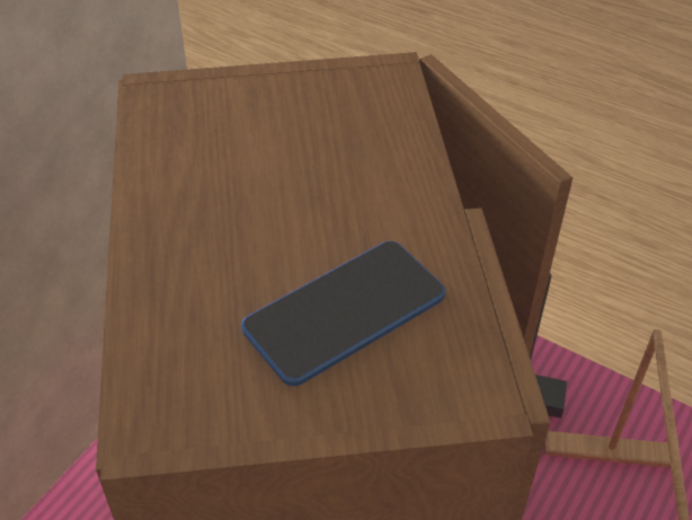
### Which has the lower depth value, the block @ column 552, row 394 or the phone @ column 342, row 313?
phone

### How far from the camera would you say point column 641, row 298 is (inches)? Leave out the unit.
90.2

### Please estimate how far the block @ column 552, row 394 lies from the phone @ column 342, row 313. (Unit: inches) Leave out the unit.
23.9

### What's the distance to point column 324, row 288 from the camera position (inches)? Leave out the unit.
27.7

### whats closer to the camera point column 495, row 466 or point column 548, row 447
point column 495, row 466

### Taking 60 inches as the threshold, is point column 567, row 273 beyond it from the camera? True or false?
true

### Could you estimate how far point column 646, row 443 is from the camera (inches)? Leave out the unit.
46.5

### Range to point column 570, row 222 (inches)? Leave out the unit.
96.9

